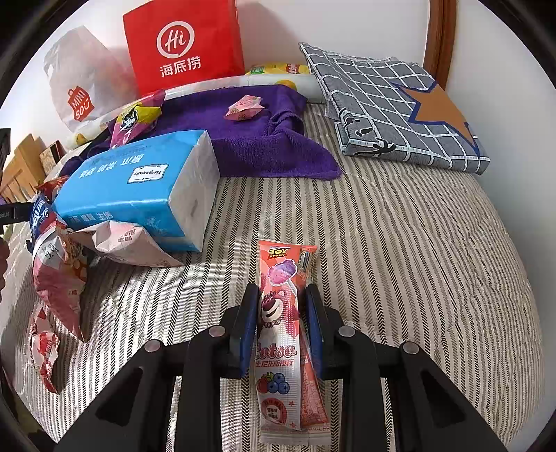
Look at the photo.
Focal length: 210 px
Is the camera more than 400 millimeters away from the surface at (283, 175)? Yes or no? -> No.
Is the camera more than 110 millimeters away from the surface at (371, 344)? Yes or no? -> No.
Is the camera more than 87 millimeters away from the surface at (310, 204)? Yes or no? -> Yes.
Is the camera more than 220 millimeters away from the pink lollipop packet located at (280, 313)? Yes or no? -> No.
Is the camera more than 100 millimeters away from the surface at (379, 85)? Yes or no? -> Yes.
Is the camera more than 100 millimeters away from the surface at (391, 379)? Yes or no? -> No.
